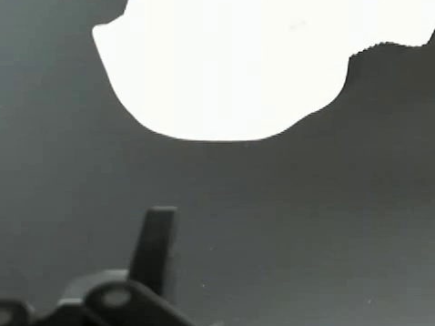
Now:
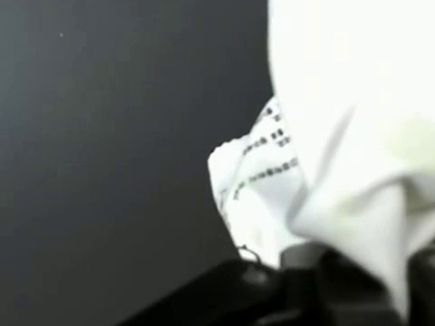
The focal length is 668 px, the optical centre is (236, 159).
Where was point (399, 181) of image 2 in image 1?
moved
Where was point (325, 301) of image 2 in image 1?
on the gripper
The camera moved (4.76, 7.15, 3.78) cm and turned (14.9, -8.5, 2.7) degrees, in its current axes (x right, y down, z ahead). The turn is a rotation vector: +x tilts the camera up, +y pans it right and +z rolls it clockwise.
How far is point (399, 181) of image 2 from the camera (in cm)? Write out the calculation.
In image 1: it moved, so can't triangulate
Depth by eye ≈ 15.3 cm
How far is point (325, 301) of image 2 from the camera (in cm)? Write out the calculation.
In image 1: it moves with the camera, so can't triangulate
Depth by eye ≈ 11.1 cm
